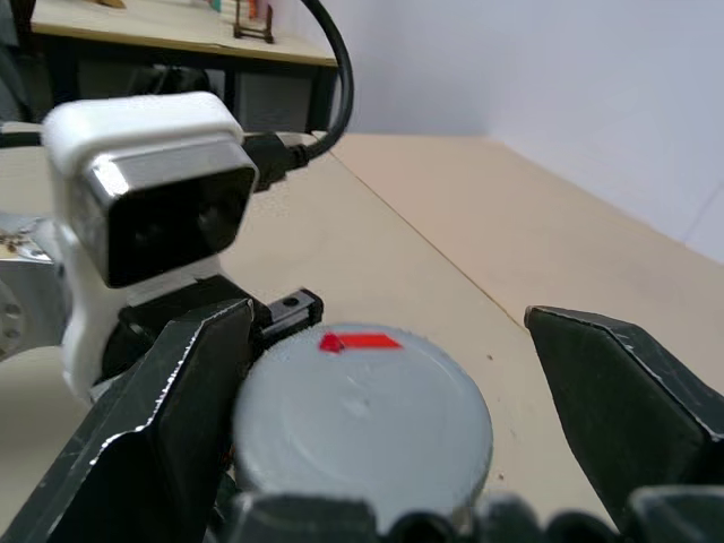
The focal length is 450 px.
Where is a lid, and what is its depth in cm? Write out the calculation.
Position in the image: (363, 408)
Opposite edges: (243, 387), (491, 458)
Apparent span = √((491 - 243)² + (458 - 387)²) = 258 px
True span ≈ 4.4 cm
Depth = focal length · true span / apparent span = 450 · 4.4 / 258 = 7.7 cm
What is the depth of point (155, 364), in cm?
6.6
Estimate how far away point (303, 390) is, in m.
0.080
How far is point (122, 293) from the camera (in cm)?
13.7
